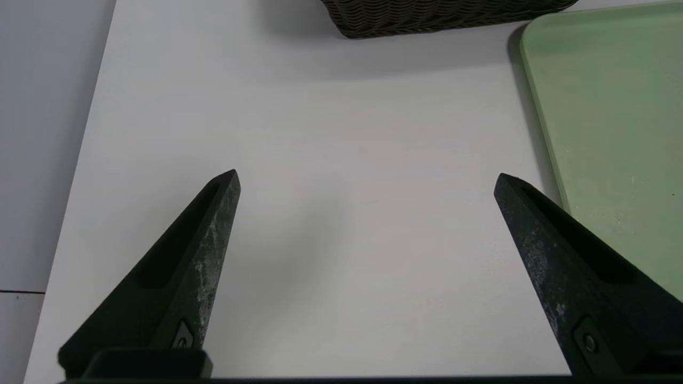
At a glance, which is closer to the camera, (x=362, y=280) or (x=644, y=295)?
(x=644, y=295)

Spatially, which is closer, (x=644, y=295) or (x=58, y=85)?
(x=644, y=295)

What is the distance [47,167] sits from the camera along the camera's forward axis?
308 millimetres

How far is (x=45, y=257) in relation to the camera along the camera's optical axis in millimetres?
302

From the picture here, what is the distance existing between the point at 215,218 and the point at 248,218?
7.91 inches

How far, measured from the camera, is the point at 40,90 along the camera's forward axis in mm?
305

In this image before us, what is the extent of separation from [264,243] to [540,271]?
22.2cm

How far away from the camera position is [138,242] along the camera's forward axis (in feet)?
0.963

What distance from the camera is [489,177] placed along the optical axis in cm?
28.6

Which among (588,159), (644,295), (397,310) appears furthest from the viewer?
(588,159)

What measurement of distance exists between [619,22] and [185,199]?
436 millimetres

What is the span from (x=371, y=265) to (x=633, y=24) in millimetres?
337

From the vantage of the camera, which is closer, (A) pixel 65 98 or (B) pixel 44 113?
(B) pixel 44 113

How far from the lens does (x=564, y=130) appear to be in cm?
29.2

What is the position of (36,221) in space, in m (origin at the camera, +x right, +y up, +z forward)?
(-0.265, -0.024, 0.296)

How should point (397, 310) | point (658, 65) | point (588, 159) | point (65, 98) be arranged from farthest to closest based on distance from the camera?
point (65, 98)
point (658, 65)
point (588, 159)
point (397, 310)

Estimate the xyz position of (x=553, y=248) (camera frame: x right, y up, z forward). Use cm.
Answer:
(5.5, -1.4, 8.9)

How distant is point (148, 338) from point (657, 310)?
9.9 cm

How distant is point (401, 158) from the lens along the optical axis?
0.979ft

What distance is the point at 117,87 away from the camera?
35.4 cm

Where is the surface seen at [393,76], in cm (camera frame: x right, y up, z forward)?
(5.0, 11.3, 32.8)

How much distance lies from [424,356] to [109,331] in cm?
22.7

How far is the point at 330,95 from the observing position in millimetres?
327
